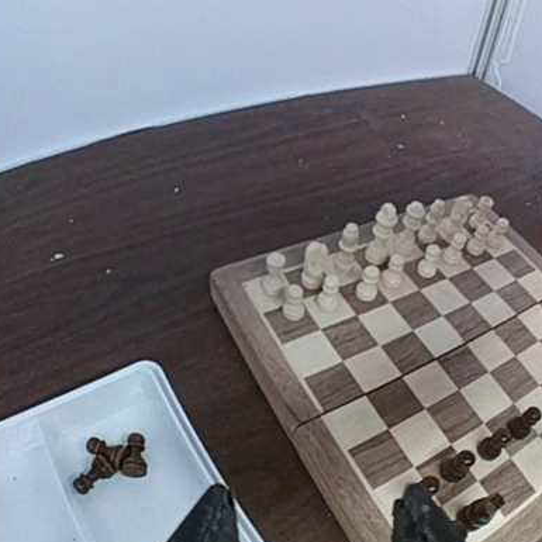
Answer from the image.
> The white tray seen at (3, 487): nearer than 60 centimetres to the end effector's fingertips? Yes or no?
yes
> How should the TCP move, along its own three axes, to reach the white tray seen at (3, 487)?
left 19.9 centimetres, down 14.3 centimetres, forward 9.0 centimetres
